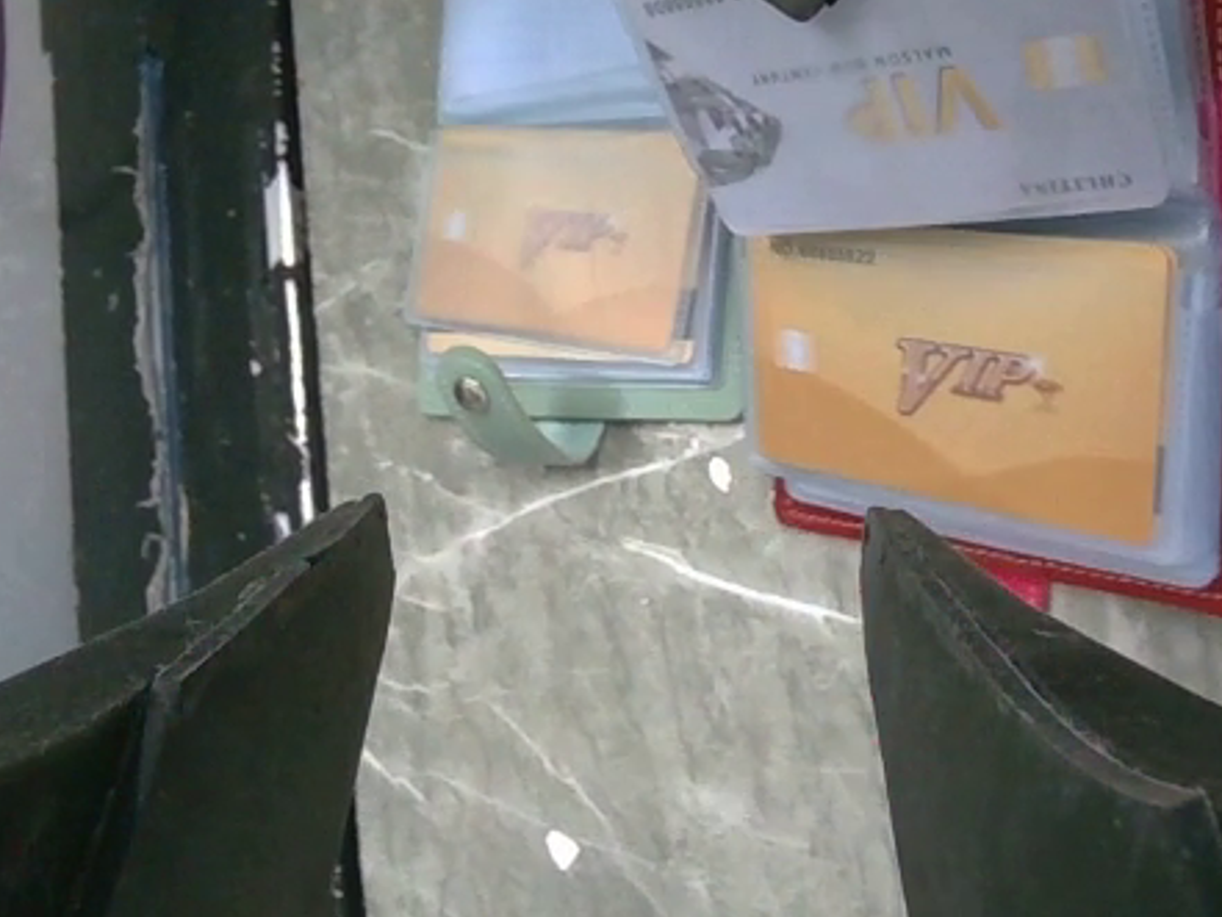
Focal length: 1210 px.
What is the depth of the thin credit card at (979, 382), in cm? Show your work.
Actual span ≈ 8.4 cm
Edge pixels: (755, 367), (1164, 395)
Span in the image = sqrt((1164 - 755)^2 + (395 - 367)^2) = 410 px
Distance = focal length * actual span / span in the image = 1210 * 8.4 / 410 = 24.8 cm
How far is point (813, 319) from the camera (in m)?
0.26
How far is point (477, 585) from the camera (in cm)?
33.1
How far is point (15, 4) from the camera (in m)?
0.48
